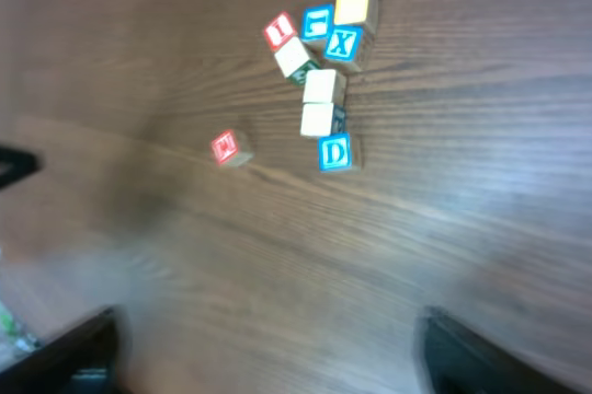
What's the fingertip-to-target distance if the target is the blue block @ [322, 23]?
30.9 centimetres.

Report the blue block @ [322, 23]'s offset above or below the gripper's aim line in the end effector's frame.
Up 8.0 centimetres.

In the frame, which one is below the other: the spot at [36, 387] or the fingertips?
The spot at [36, 387].

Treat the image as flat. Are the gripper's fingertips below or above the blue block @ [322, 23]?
Below.

